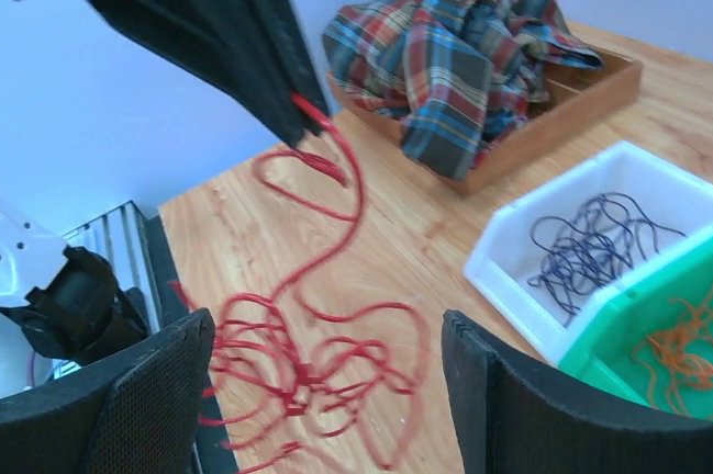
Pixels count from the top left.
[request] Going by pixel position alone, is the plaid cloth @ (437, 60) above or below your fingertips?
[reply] Above
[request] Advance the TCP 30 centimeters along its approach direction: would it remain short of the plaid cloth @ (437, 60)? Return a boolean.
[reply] True
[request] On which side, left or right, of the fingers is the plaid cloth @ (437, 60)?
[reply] right
